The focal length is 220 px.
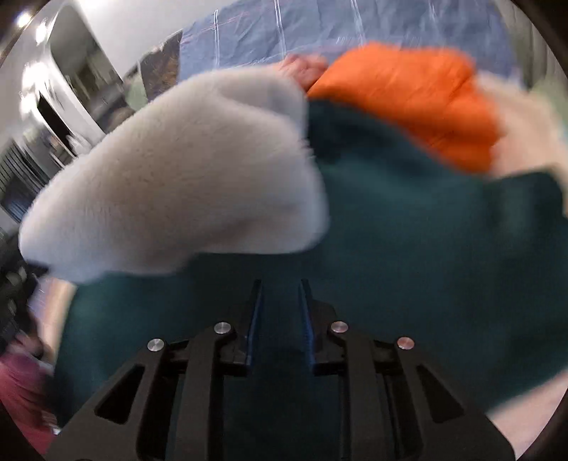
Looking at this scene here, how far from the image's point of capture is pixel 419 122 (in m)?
0.145

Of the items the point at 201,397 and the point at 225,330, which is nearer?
the point at 201,397

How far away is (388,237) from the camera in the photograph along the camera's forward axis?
0.139m

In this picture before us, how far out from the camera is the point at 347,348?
0.065m

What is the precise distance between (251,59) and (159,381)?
0.960 meters

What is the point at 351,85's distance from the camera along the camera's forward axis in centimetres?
16.9

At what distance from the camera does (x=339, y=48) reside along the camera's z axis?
53.4 centimetres

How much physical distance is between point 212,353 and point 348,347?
1.80 inches

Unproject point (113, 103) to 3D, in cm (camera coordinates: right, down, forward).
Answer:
(-220.8, -169.8, 186.9)

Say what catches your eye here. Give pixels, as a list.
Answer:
- fleece (178,184)

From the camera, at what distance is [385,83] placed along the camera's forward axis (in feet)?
0.517

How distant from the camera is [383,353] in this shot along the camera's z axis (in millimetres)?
65

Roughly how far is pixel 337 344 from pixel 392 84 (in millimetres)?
218

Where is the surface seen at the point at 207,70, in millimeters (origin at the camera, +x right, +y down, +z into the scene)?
(-323, -709, 730)

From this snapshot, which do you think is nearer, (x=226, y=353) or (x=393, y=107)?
(x=226, y=353)

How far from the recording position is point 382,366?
0.199 feet

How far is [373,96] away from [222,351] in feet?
0.711

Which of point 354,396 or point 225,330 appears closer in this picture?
point 354,396
